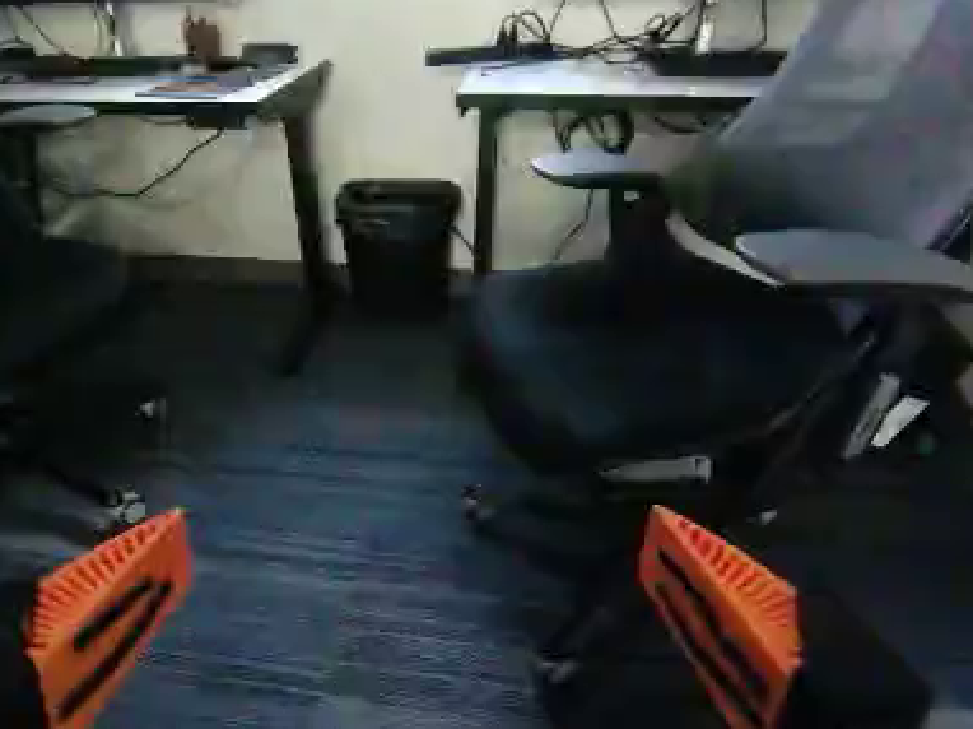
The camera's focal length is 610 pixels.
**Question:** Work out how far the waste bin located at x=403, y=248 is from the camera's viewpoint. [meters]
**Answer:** 1.829 m.

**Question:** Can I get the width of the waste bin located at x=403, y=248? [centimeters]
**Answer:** 31.9 cm.

